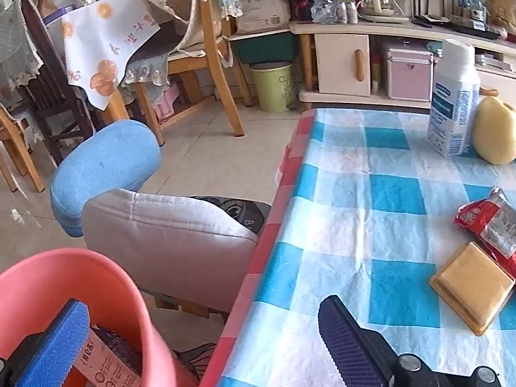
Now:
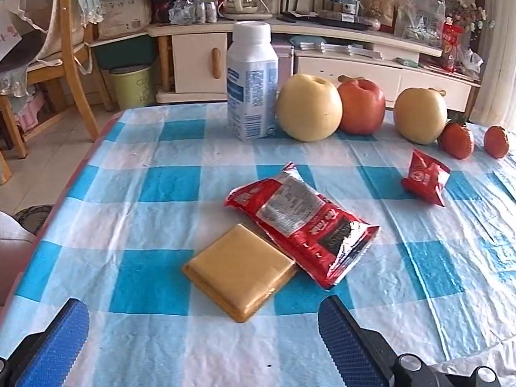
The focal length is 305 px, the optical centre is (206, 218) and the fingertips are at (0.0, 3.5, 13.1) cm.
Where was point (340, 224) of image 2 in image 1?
out of view
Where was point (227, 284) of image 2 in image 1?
[471, 299]
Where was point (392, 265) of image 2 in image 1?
out of view
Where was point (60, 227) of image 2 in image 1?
[296, 228]
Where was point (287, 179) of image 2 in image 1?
[503, 204]
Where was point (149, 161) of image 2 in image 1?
[366, 167]
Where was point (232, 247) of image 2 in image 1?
[471, 265]
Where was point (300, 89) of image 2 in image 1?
[495, 112]
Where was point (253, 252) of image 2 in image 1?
[486, 271]
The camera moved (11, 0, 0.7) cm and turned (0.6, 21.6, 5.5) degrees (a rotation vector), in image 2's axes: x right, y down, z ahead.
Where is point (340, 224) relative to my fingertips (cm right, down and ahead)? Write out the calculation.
Same point in image 1: out of view, so can't triangulate
Depth by eye ~ 21.9 cm
Right of the camera ~ 10.4 cm
Down from the camera ~ 0.5 cm
Offset = (right, down, depth) - fingertips = (10.4, 0.5, 21.9) - (0.0, 3.5, 13.1) = (10.4, -3.0, 8.8) cm
Is that point where the fingertips would close? no
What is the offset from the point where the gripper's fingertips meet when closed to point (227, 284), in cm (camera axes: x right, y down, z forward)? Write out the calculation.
Same point in image 1: (471, 299)
Lens distortion: too large to triangulate
Depth by eye ~ 19.7 cm
Right of the camera = (x - centre x) * depth / focal length = (227 - 206) * 19.7 / 305 = 1.4 cm
Down from the camera = (y - centre y) * depth / focal length = (284 - 218) * 19.7 / 305 = 4.3 cm
Offset = (right, down, depth) - fingertips = (1.4, 4.3, 19.7) - (0.0, 3.5, 13.1) = (1.4, 0.8, 6.6) cm
Is that point where the fingertips would close? no
